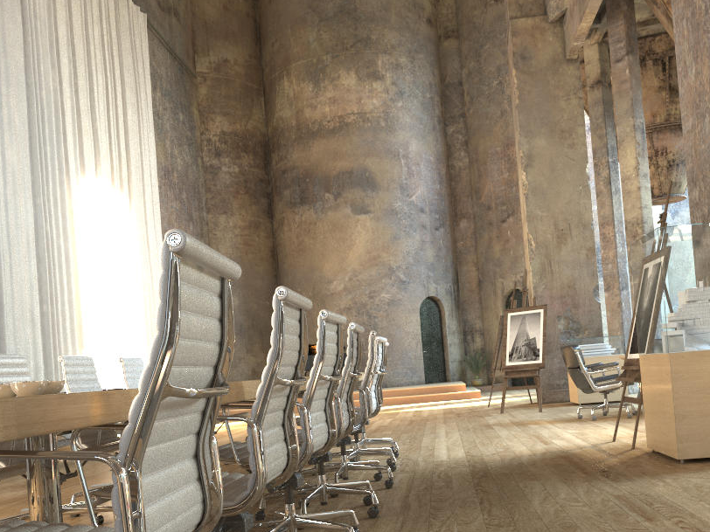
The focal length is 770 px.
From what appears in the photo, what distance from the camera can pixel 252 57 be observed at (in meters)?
22.3

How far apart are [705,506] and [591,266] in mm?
9624

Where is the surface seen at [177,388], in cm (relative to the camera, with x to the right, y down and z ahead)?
(-30, 21, 131)

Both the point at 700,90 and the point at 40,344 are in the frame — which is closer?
the point at 700,90

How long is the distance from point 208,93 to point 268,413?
1980 centimetres

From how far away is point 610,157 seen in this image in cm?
1393

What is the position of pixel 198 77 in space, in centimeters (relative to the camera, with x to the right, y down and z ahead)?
(-410, -492, 2113)

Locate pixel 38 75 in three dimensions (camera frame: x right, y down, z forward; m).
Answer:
(-4.72, -2.81, 12.01)

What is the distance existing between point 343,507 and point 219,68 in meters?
18.7

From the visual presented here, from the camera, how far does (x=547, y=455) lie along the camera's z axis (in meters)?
5.79

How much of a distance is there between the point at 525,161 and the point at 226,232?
9.92 metres

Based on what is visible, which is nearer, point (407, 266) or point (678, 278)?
point (407, 266)

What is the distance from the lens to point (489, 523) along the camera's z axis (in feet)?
11.4

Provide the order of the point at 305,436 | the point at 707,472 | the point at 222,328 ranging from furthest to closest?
the point at 707,472, the point at 305,436, the point at 222,328

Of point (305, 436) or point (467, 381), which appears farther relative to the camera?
point (467, 381)

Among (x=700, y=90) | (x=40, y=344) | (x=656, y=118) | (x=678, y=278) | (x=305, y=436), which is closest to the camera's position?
(x=305, y=436)

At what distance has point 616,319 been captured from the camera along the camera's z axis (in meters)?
13.6

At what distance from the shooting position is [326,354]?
10.6ft

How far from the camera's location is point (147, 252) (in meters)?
15.4

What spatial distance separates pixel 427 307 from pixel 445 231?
86.4 inches

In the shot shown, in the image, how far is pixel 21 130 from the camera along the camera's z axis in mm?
11246

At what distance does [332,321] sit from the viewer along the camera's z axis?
3207mm

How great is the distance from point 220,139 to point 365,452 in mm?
16449
